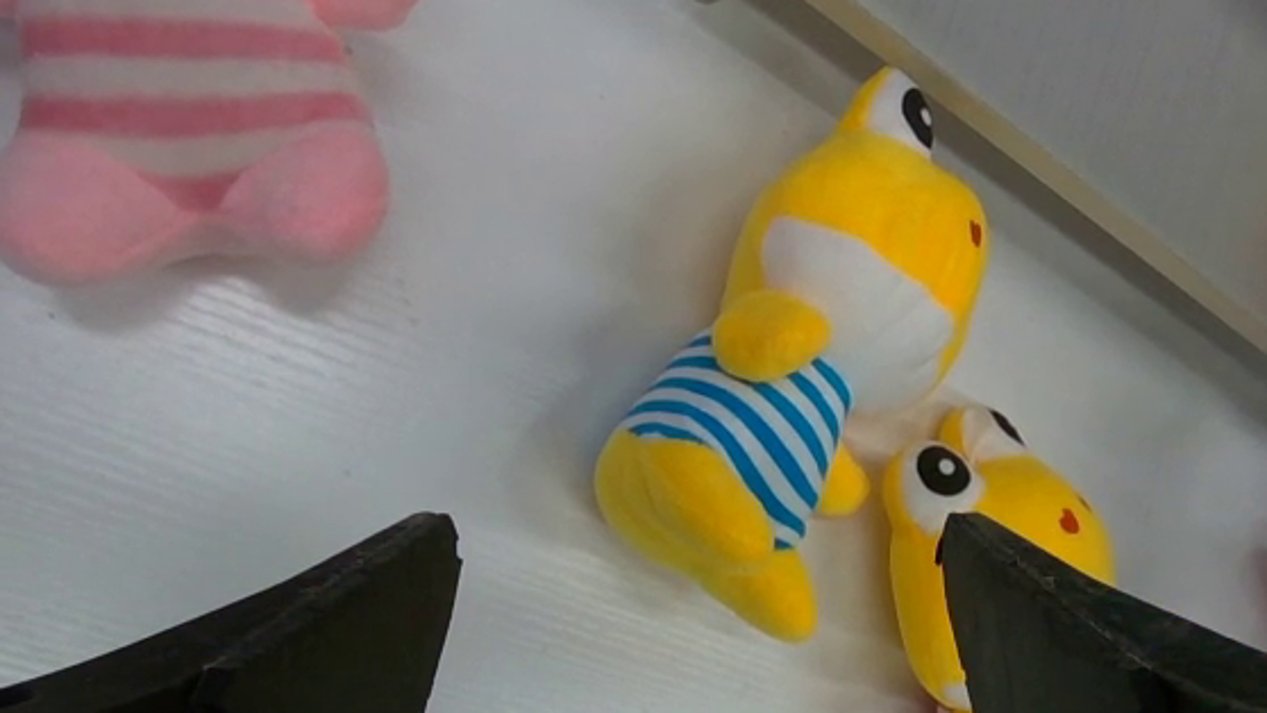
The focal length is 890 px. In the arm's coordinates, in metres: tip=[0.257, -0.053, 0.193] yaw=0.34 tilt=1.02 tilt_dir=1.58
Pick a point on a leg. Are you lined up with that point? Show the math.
Leg: at (82, 216)
Going straight down, the gripper lands at: (471, 504)
Offset right in the picture ≈ -0.106 m
Offset up in the picture ≈ 0.072 m
Picture right, in the arm's axes = (cos(yaw), sin(yaw)) = (cos(0.34), sin(0.34)) = (0.943, 0.333)
Picture up, in the arm's axes = (-sin(yaw), cos(yaw)) = (-0.333, 0.943)
Move = offset right × picture right + offset up × picture up = -0.106 × (0.943, 0.333) + 0.072 × (-0.333, 0.943) = (-0.124, 0.033) m
New position = tip + move = (0.257, -0.053) + (-0.124, 0.033) = (0.133, -0.020) m
Length of the move = √((-0.124)² + 0.033²) = 0.128 m
Lined up (within 0.02 m)? 0.128 ≥ 0.02, so no
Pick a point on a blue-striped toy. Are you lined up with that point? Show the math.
Blue-striped toy: at (859, 262)
Going straight down, the gripper lands at: (471, 504)
Offset right in the picture ≈ 0.105 m
Offset up in the picture ≈ 0.078 m
Picture right, in the arm's axes = (cos(yaw), sin(yaw)) = (cos(0.34), sin(0.34)) = (0.943, 0.333)
Picture up, in the arm's axes = (-sin(yaw), cos(yaw)) = (-0.333, 0.943)
Move = offset right × picture right + offset up × picture up = 0.105 × (0.943, 0.333) + 0.078 × (-0.333, 0.943) = (0.073, 0.109) m
New position = tip + move = (0.257, -0.053) + (0.073, 0.109) = (0.330, 0.056) m
Length of the move = √(0.073² + 0.109²) = 0.131 m
Lined up (within 0.02 m)? 0.131 ≥ 0.02, so no
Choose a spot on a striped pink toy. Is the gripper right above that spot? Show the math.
Striped pink toy: at (194, 114)
Going straight down, the gripper lands at: (471, 504)
Offset right in the picture ≈ -0.083 m
Offset up in the picture ≈ 0.099 m
Picture right, in the arm's axes = (cos(yaw), sin(yaw)) = (cos(0.34), sin(0.34)) = (0.943, 0.333)
Picture up, in the arm's axes = (-sin(yaw), cos(yaw)) = (-0.333, 0.943)
Move = offset right × picture right + offset up × picture up = -0.083 × (0.943, 0.333) + 0.099 × (-0.333, 0.943) = (-0.111, 0.066) m
New position = tip + move = (0.257, -0.053) + (-0.111, 0.066) = (0.146, 0.013) m
Length of the move = √((-0.111)² + 0.066²) = 0.129 m
Lined up (within 0.02 m)? 0.129 ≥ 0.02, so no
